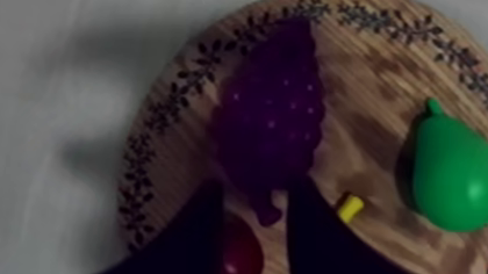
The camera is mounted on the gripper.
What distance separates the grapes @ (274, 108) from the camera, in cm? approximately 25.4 cm
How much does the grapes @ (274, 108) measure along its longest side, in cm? approximately 9.6 cm
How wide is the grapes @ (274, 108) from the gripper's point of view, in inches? approximately 2.5 in
